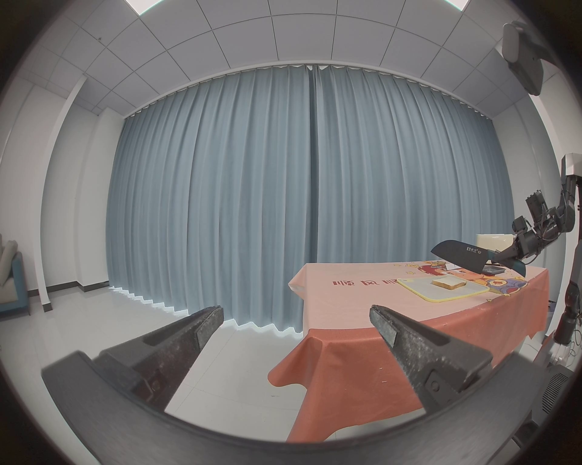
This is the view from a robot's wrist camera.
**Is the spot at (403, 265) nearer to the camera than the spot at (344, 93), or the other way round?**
The spot at (403, 265)

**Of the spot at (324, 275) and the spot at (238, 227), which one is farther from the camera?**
The spot at (238, 227)

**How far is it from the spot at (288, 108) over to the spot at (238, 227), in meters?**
1.23 m

